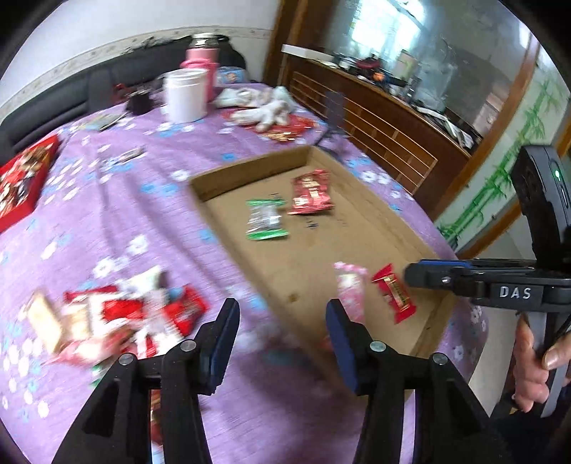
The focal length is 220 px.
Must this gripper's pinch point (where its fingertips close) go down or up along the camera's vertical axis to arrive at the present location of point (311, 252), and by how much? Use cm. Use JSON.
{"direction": "up", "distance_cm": 2.8}

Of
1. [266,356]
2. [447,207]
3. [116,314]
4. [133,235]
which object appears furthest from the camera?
[447,207]

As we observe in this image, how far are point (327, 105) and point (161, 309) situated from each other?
338 mm

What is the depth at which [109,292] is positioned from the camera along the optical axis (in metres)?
0.142

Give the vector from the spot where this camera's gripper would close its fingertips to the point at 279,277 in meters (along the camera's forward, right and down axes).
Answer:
(0.088, -0.002, -0.003)

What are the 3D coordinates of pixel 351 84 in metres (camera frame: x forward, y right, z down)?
(0.775, 0.322, -0.748)

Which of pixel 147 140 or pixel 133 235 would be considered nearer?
pixel 133 235

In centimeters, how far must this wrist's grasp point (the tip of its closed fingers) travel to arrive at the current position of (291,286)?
8.5

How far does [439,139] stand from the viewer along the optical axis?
0.611 m

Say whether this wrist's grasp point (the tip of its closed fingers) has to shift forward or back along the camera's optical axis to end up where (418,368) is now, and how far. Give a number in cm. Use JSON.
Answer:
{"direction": "back", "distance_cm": 6.8}

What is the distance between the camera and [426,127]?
0.626 m

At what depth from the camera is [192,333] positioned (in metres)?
0.169

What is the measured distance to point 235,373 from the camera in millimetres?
159

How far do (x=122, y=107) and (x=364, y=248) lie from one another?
0.644 metres

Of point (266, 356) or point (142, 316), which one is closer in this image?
point (142, 316)

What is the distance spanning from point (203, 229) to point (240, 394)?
0.569ft

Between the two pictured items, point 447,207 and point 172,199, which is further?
point 447,207

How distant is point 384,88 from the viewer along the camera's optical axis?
71.6cm

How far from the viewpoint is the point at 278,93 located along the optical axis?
15.99 inches

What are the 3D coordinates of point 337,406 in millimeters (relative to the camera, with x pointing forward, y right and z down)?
(154, 49, 144)

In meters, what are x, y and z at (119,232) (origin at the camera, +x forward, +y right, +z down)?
(0.205, -0.191, -0.016)

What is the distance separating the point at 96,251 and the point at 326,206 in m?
0.283

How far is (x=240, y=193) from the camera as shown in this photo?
10.78 inches

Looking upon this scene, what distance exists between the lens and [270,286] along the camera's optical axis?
21.0cm

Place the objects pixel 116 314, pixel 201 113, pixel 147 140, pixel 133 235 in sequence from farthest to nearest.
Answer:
pixel 201 113
pixel 147 140
pixel 133 235
pixel 116 314

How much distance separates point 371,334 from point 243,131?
1.261 ft

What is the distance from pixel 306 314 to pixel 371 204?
0.607 feet
